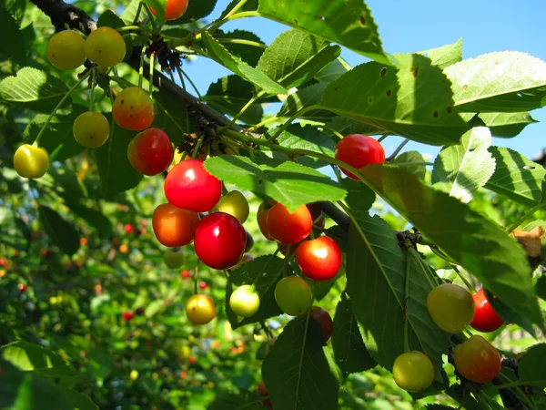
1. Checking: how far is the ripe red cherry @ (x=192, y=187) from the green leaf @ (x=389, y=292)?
0.082 m.
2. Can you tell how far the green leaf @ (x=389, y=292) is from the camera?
0.279 m.
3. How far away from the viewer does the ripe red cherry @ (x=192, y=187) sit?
0.252 m.
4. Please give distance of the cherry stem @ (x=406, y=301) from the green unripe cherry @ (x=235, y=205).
0.071 m.
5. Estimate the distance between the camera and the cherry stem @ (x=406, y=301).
0.275 m.
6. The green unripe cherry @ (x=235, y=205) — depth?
0.284 m.
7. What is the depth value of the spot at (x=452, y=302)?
0.259 m.
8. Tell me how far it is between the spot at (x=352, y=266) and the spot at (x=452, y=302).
0.041 m.
